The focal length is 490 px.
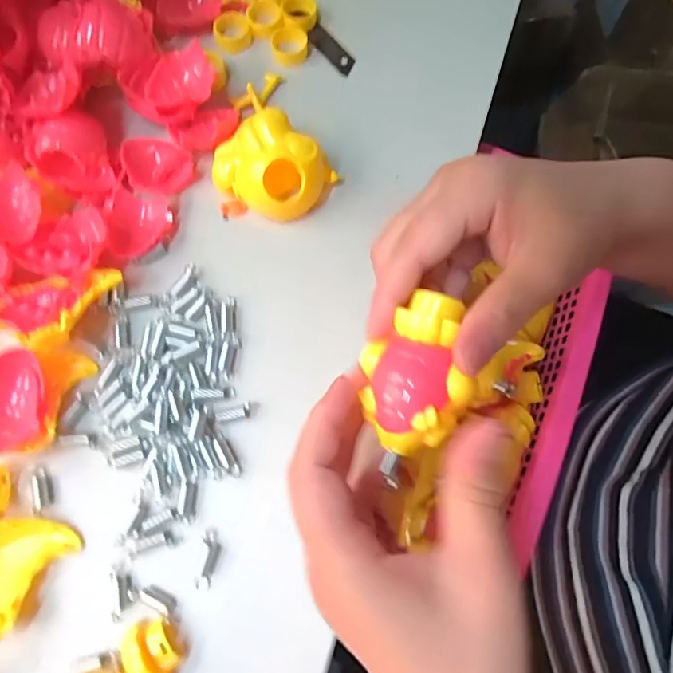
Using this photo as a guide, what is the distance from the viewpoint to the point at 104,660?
0.231 meters

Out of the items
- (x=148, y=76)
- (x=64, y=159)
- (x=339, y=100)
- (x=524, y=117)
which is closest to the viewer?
(x=64, y=159)

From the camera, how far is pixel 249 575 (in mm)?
252

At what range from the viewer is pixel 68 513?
258mm

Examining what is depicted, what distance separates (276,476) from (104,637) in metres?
0.110

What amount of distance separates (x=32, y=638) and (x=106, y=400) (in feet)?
0.390

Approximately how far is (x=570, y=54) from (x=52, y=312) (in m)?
1.182

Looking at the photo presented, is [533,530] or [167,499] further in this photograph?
[533,530]

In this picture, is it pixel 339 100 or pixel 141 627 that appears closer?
pixel 141 627

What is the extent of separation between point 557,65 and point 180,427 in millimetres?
1200

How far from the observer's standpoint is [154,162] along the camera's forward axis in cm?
31.0

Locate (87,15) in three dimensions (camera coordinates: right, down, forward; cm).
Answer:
(-15.0, -19.4, 29.4)

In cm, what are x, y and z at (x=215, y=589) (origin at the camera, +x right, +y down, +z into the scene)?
(-6.1, 12.9, 24.7)

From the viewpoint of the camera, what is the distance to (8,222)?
0.272 m

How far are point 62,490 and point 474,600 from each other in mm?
217

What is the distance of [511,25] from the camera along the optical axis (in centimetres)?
44.6

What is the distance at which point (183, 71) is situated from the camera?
312 mm

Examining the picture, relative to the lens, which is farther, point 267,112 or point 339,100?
point 339,100

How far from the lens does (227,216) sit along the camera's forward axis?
0.310 metres

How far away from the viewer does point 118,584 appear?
9.56 inches

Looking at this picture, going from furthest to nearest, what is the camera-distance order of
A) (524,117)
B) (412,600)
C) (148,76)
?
(524,117), (148,76), (412,600)

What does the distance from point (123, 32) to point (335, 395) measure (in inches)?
10.57

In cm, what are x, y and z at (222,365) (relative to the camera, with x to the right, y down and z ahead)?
(-6.5, 1.7, 27.9)
